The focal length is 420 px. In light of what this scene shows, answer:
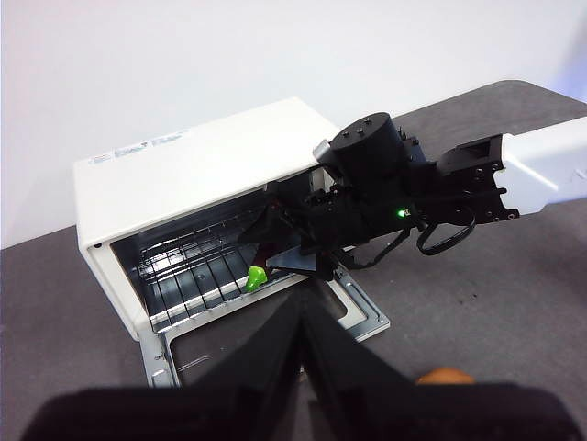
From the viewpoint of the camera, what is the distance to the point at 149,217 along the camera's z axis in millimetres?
468

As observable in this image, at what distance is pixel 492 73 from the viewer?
3.629 feet

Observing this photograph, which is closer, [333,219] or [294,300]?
[294,300]

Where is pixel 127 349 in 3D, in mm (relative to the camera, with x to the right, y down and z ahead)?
(-243, 180, 585)

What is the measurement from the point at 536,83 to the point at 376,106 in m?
0.549

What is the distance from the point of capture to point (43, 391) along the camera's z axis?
0.548 meters

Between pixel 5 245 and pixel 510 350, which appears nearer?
pixel 510 350

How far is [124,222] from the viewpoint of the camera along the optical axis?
1.522 feet

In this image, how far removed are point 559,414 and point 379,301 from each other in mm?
563

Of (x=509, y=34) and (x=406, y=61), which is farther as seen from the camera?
(x=509, y=34)

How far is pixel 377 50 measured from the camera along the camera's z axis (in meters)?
0.916

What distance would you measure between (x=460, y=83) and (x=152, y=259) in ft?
2.873

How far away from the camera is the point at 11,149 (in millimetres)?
715

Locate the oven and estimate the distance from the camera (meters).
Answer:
[183, 166], 0.547 meters

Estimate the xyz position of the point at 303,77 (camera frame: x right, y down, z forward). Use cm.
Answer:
(0.5, -30.1, 87.6)

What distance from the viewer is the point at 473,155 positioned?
0.375m

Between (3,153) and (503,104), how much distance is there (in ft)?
3.484

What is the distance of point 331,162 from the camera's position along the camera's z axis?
41.8 centimetres

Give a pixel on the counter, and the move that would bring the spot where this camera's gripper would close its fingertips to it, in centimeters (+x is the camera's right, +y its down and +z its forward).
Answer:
(478, 303), offset (24.5, 8.5, 45.7)
